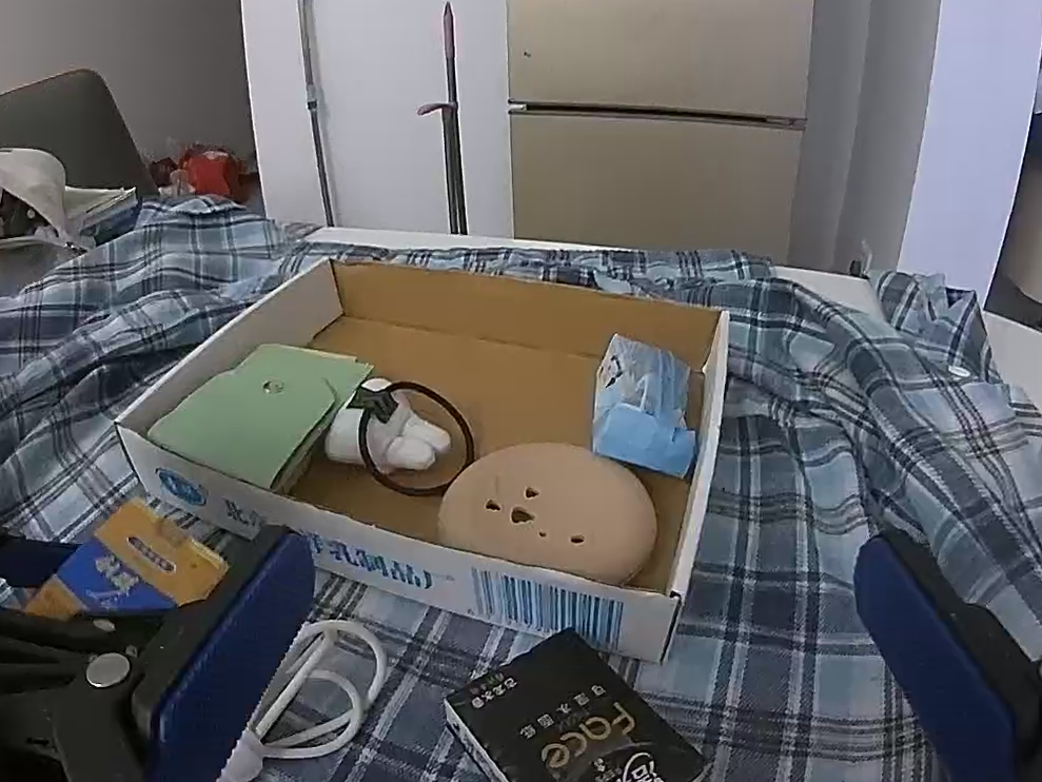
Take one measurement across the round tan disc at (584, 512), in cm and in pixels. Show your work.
Physical span ≈ 8.2 cm
Edges: (452, 482), (656, 529)
Span in pixels = √((656 − 452)² + (529 − 482)²) = 209 px
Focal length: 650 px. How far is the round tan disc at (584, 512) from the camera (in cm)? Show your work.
Depth = focal length × physical span / span in pixels = 650 × 8.2 / 209 = 25.5 cm
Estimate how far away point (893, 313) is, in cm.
40.4
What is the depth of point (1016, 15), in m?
0.905
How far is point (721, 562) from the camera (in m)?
0.240
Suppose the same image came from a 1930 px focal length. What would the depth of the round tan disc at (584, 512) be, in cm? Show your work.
Depth = focal length × physical span / span in pixels = 1930 × 8.2 / 209 = 75.7 cm
